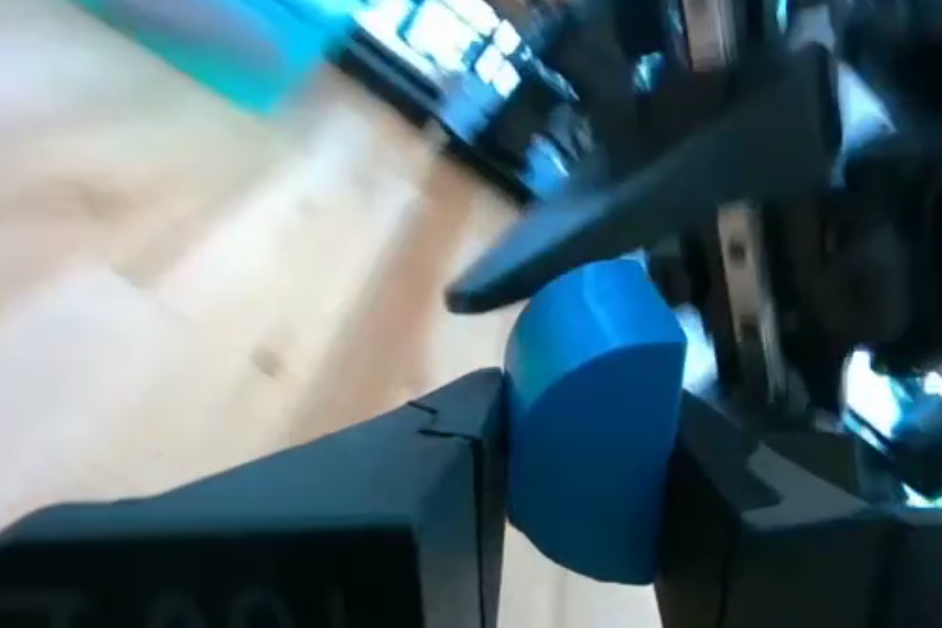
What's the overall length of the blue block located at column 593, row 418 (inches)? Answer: 1.7 inches
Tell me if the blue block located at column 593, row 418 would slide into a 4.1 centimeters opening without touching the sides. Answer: yes
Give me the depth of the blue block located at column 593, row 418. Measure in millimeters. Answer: 76 millimeters
